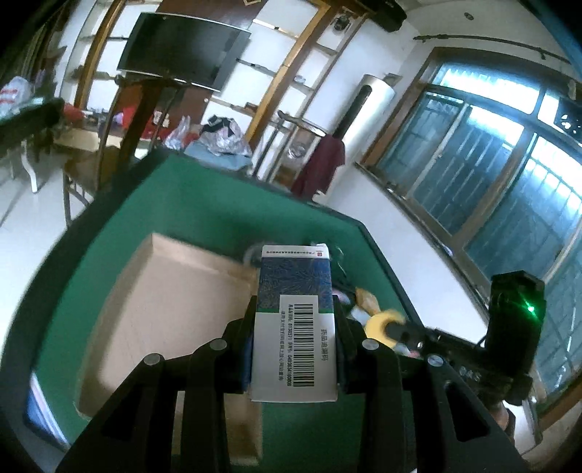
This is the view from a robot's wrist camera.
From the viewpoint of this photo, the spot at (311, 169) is 131.1 centimeters away.
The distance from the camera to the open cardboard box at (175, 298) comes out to 28.9 centimeters.
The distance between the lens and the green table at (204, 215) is 47.6 centimeters.
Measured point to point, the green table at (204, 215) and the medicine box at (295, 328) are 44.5 centimeters apart.
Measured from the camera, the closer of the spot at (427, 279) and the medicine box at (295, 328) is the medicine box at (295, 328).
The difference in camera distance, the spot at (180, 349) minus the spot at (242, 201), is -36.8 centimeters.
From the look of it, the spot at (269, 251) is 12.4 centimeters from the camera.
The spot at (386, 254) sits 153.2 centimeters from the camera.
